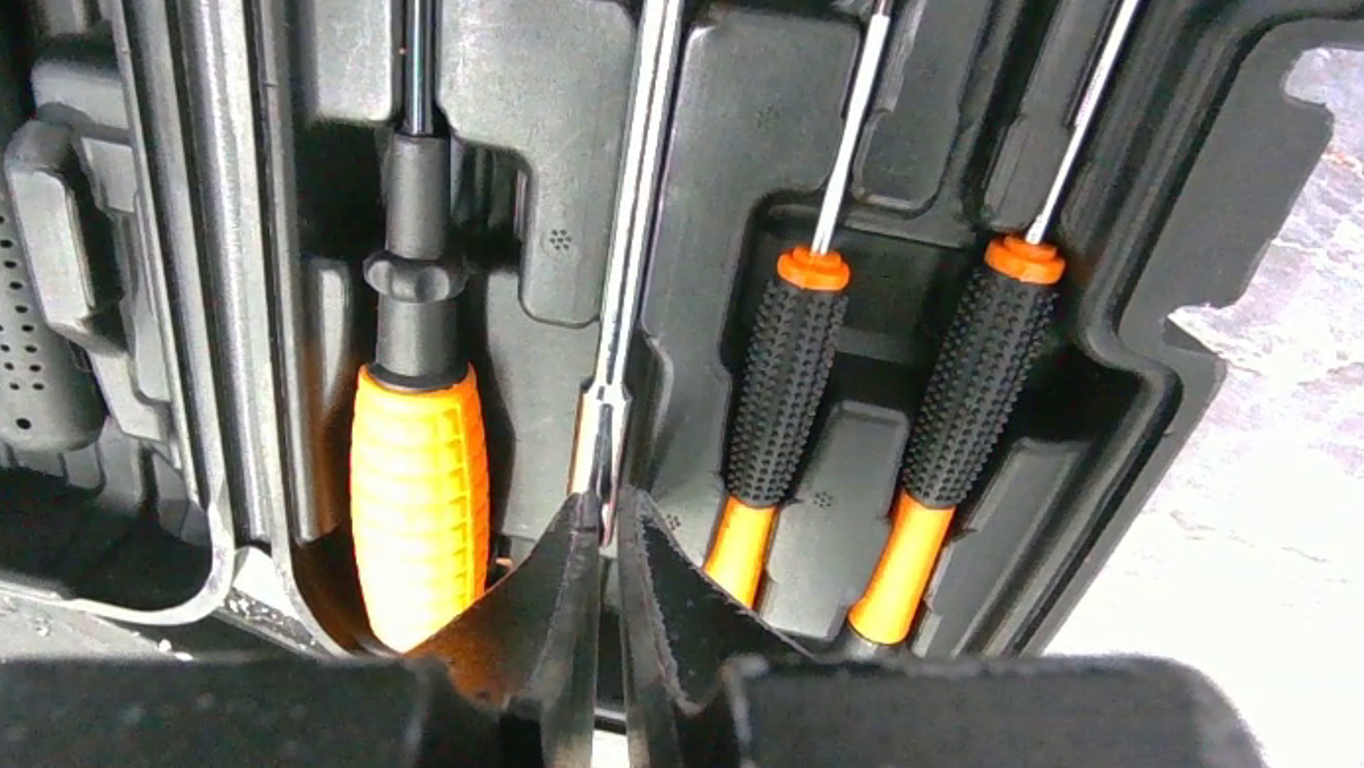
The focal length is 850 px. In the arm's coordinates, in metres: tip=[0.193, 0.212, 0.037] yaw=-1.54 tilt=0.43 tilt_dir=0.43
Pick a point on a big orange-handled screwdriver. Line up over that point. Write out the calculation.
Big orange-handled screwdriver: pixel (1004, 308)
Where the gripper would land: (616, 484)
Gap right in the image ≈ 0.059 m
Gap up in the image ≈ 0.040 m
Image right, in the arm's axes = (cos(yaw), sin(yaw)) = (cos(-1.54), sin(-1.54)) = (0.031, -1.000)
Image up, in the arm's axes = (-sin(yaw), cos(yaw)) = (1.000, 0.031)
Move = gap right * image right + gap up * image up = 0.059 * (0.031, -1.000) + 0.040 * (1.000, 0.031) = (0.042, -0.058) m
Goal = tip + move = (0.193, 0.212) + (0.042, -0.058) = (0.235, 0.154) m
Distance to move = sqrt(0.042^2 + (-0.058)^2) = 0.072 m
Lined up before moving (within 0.02 m)? 0.072 >= 0.02, so no
